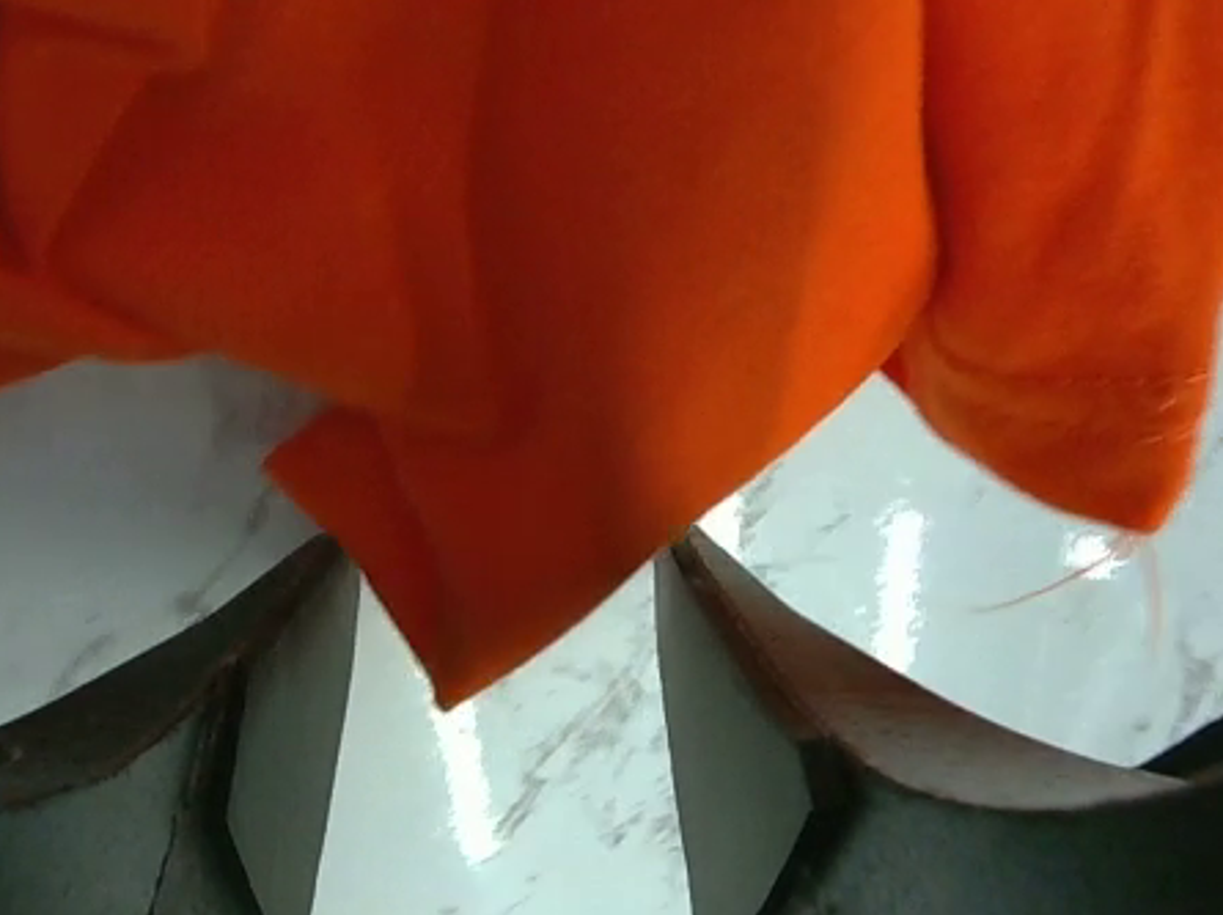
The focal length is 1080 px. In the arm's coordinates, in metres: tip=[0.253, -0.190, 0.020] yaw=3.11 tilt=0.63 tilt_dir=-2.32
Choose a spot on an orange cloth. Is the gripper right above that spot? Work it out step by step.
Orange cloth: pixel (567, 111)
Where the gripper would land: (462, 516)
Offset right in the image: about -0.005 m, ignoring height (the point only appears right of the landing spot because of the viewpoint)
Offset up in the image: about 0.064 m
Image right, in the arm's axes = (cos(yaw), sin(yaw)) = (cos(3.11), sin(3.11)) = (-1.000, 0.032)
Image up, in the arm's axes = (-sin(yaw), cos(yaw)) = (-0.032, -1.000)
Move = offset right * image right + offset up * image up = -0.005 * (-1.000, 0.032) + 0.064 * (-0.032, -1.000) = (0.003, -0.064) m
New position = tip + move = (0.253, -0.190) + (0.003, -0.064) = (0.256, -0.254) m
Length of the move = sqrt(0.003^2 + (-0.064)^2) = 0.064 m
Lined up (within 0.02 m)? 0.064 >= 0.02, so no
